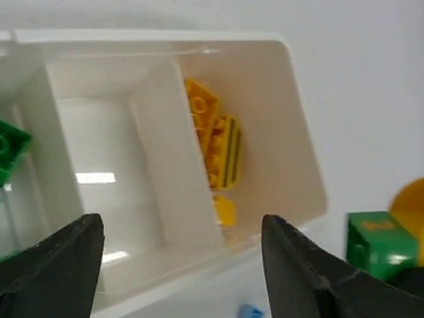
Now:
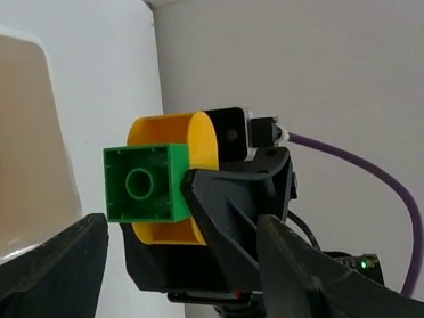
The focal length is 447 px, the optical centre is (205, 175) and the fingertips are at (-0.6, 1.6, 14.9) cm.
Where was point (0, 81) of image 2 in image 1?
[249, 82]
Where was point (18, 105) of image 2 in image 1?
[266, 102]
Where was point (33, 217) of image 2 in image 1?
[284, 209]
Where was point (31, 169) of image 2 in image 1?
[280, 163]
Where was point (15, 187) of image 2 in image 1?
[267, 180]
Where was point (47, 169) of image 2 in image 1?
[295, 162]
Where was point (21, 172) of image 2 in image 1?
[272, 166]
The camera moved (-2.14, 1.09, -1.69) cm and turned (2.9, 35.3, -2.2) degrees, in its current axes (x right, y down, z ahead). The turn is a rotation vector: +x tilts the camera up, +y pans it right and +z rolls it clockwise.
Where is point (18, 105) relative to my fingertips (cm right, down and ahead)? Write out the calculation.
Same point in image 1: (266, 102)
Lens distortion: small
Corrected for the turn = (266, 102) rotated by (-2.9, -35.3, 2.2) degrees = (-24, 116)
Disparity in x = -24 - 18 = -42 px
Pixels from centre = -24 - 205 = -229 px
Depth = (focal length * move right - pixels from centre * move ahead) / disparity = (447 * (-2.14) - (-229) * (-1.69)) / (-42) = (-956.58 - 387.01) / (-42) = -1343.59 / (-42) = 32.0 cm
Right of the camera = (x - centre x) * depth / focal length = (18 - 205) * 32.0 / 447 = -13.4 cm
Down from the camera = (y - centre y) * depth / focal length = (105 - 175) * 32.0 / 447 = -5.0 cm
From the fingertips = (right, down, depth) - fingertips = (-13.4, -5.0, 32.0) - (-0.6, 1.6, 14.9) = (-12.8, -6.6, 17.1) cm
Between the fingers? no
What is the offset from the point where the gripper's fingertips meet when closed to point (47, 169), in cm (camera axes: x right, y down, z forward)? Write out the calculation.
Same point in image 1: (295, 162)
Lens distortion: small
Corrected for the turn = (295, 162) rotated by (-2.9, -35.3, 2.2) degrees = (7, 183)
Disparity in x = 7 - 47 = -40 px
Pixels from centre = 7 - 205 = -198 px
Depth = (focal length * move right - pixels from centre * move ahead) / disparity = (447 * (-2.14) - (-198) * (-1.69)) / (-40) = (-956.58 - 334.62) / (-40) = -1291.2 / (-40) = 32.3 cm
Right of the camera = (x - centre x) * depth / focal length = (47 - 205) * 32.3 / 447 = -11.4 cm
Down from the camera = (y - centre y) * depth / focal length = (169 - 175) * 32.3 / 447 = -0.4 cm
From the fingertips = (right, down, depth) - fingertips = (-11.4, -0.4, 32.3) - (-0.6, 1.6, 14.9) = (-10.8, -2.0, 17.4) cm
Between the fingers? no
